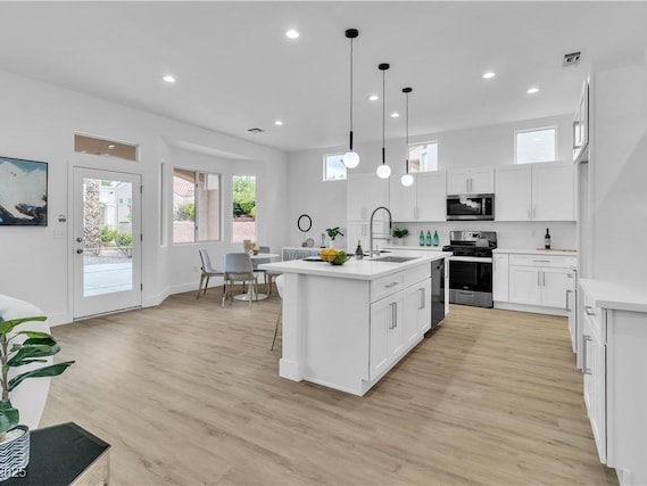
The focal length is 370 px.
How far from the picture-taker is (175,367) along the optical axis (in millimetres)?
3175

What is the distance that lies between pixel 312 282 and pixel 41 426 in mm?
1920

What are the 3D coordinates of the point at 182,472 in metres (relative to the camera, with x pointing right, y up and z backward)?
(-0.69, -1.13, -1.81)

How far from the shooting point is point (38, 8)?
2864 millimetres

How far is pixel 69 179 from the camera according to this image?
15.0ft

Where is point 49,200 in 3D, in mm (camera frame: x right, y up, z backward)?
(-3275, 504, -4394)

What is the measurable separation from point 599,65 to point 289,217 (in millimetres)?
6145

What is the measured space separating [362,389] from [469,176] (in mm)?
4410

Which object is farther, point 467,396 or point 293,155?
point 293,155

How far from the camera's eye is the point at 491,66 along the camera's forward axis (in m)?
3.86

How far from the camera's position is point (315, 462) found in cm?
189

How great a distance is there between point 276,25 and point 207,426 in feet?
10.1

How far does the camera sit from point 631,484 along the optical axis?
1.54 meters

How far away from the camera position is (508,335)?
4127 millimetres

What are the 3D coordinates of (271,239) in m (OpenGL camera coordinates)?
(-1.16, 0.08, -8.12)

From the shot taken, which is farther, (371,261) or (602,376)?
(371,261)

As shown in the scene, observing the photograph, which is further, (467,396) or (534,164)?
(534,164)

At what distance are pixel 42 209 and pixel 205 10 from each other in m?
3.14

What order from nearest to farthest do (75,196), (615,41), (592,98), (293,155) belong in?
(592,98) < (615,41) < (75,196) < (293,155)

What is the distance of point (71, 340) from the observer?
3897mm

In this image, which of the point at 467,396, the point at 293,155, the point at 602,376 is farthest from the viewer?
the point at 293,155

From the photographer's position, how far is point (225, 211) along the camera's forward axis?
7724mm

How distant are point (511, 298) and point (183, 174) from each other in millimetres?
6112
